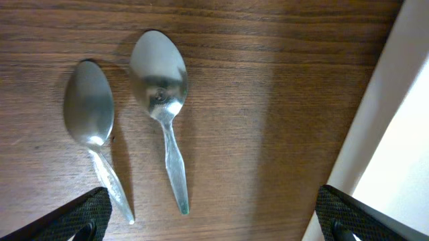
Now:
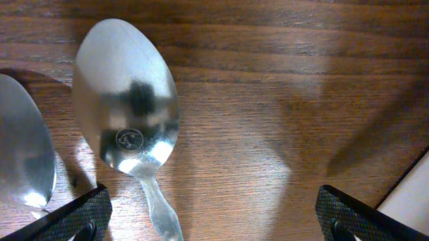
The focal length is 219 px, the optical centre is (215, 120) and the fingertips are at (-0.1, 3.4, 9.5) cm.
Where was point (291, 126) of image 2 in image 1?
[258, 99]
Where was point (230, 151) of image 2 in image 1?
[219, 117]
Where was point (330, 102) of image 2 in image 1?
[281, 81]
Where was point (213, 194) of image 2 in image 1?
[208, 154]
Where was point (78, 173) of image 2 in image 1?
[117, 132]
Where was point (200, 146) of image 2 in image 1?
[199, 112]
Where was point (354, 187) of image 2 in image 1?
[311, 151]
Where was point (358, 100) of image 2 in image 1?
[298, 80]
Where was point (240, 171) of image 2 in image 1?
[227, 134]
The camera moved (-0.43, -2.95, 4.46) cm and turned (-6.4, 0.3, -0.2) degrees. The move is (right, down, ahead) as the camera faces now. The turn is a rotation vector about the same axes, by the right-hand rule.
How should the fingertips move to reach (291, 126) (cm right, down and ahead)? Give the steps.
Match in image 1: (258, 99)
Lens distortion: small
Without the rotation = (258, 99) rotated by (6.4, -0.3, 0.2) degrees = (258, 74)
Shift in y = 74 − 126 = -52 px
Pixels from centre = 74 − 120 = -46 px
Depth = (focal length × move down − pixels from centre × move ahead) / shift = (219 × (-2.95) − (-46) × 4.46) / (-52) = (-646.05 − (-205.16)) / (-52) = -440.89 / (-52) = 8.5 cm
Right of the camera = (x − centre x) × depth / focal length = (291 − 215) × 8.5 / 219 = 2.9 cm
Down from the camera = (y − centre y) × depth / focal length = (126 − 120) × 8.5 / 219 = 0.2 cm
Offset = (right, down, depth) − fingertips = (2.9, 0.2, 8.5) − (-0.1, 3.4, 9.5) = (3.0, -3.2, -1.0) cm
Between the fingers? no
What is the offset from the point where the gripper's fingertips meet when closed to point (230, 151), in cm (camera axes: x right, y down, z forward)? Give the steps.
Match in image 1: (219, 117)
Lens distortion: small
Without the rotation = (219, 117) rotated by (6.4, -0.3, 0.2) degrees = (218, 92)
Shift in y = 92 − 151 = -59 px
Pixels from centre = 92 − 120 = -28 px
Depth = (focal length × move down − pixels from centre × move ahead) / shift = (219 × (-2.95) − (-28) × 4.46) / (-59) = (-646.05 − (-124.88)) / (-59) = -521.17 / (-59) = 8.8 cm
Right of the camera = (x − centre x) × depth / focal length = (230 − 215) × 8.8 / 219 = 0.6 cm
Down from the camera = (y − centre y) × depth / focal length = (151 − 120) × 8.8 / 219 = 1.2 cm
Offset = (right, down, depth) − fingertips = (0.6, 1.2, 8.8) − (-0.1, 3.4, 9.5) = (0.7, -2.2, -0.7) cm
Between the fingers? no
